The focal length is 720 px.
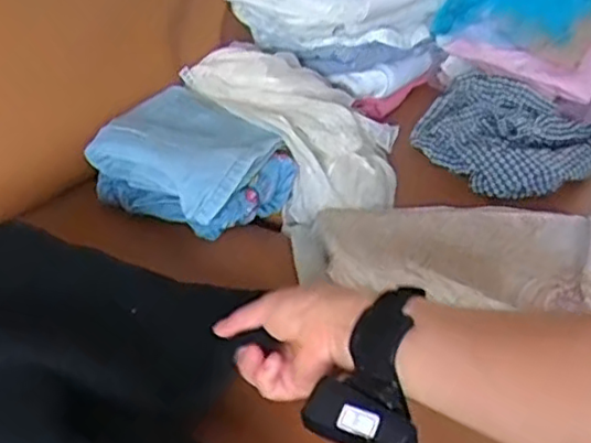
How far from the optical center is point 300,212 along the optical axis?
2.545ft

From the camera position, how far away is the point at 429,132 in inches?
34.00

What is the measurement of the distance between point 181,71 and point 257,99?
0.120 meters

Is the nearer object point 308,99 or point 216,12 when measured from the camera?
point 308,99

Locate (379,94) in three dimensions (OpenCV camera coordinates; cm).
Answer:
(11.6, -17.5, 99.8)

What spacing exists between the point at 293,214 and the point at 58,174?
0.910ft

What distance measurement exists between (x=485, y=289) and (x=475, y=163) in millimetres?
175

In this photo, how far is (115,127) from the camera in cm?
77.6

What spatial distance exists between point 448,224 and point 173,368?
31.4cm

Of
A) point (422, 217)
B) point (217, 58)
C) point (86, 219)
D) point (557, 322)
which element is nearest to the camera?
point (557, 322)

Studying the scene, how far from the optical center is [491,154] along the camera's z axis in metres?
0.798

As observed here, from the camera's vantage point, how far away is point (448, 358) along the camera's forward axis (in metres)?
0.421

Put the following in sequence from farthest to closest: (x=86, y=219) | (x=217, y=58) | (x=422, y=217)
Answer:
(x=217, y=58) → (x=86, y=219) → (x=422, y=217)

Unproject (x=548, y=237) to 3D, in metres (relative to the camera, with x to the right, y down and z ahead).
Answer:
(0.245, 0.015, 0.707)

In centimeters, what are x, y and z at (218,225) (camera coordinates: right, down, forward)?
(-7.8, 0.4, 74.0)

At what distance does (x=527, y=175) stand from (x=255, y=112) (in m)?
0.312

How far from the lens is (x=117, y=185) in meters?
0.790

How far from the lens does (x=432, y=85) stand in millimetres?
1040

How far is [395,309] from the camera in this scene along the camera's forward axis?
457 mm

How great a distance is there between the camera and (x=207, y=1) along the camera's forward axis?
96.0 cm

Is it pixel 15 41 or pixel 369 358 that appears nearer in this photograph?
pixel 369 358

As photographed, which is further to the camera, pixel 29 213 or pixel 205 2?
pixel 205 2

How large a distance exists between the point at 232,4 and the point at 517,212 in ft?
1.684
